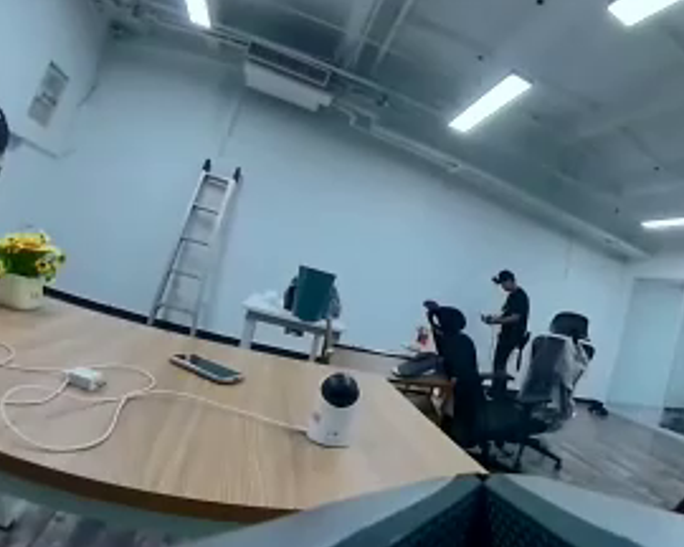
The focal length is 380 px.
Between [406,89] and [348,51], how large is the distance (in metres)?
0.95

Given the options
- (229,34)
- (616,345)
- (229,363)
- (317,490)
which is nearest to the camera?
(317,490)

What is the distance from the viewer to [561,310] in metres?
5.11

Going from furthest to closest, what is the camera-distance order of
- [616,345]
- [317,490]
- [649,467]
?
1. [616,345]
2. [649,467]
3. [317,490]

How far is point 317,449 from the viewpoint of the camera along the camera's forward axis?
0.58 metres

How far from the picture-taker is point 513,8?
2.77 metres

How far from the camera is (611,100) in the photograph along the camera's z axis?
3.27 meters

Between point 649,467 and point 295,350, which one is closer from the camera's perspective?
point 649,467

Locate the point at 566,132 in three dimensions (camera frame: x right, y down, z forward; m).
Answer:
(2.818, -1.936, 4.277)

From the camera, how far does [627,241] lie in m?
4.88

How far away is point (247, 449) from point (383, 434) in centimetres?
27.5

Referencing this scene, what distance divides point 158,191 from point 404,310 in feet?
10.29

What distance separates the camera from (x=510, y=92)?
2.72m

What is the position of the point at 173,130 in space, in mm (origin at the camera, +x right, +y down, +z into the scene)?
(-1966, -1590, 4388)

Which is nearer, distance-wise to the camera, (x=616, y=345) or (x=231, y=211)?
(x=231, y=211)

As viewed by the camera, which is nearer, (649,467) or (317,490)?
(317,490)

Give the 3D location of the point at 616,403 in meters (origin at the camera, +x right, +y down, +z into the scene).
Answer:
(4.235, 2.138, 4.786)

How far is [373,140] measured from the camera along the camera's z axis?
15.636ft

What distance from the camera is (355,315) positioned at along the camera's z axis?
15.204 feet

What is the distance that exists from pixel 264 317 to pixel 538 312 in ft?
14.19

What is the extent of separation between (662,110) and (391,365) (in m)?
4.00

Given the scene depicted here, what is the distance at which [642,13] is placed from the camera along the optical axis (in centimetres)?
144.8

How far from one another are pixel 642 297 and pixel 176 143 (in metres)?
6.98
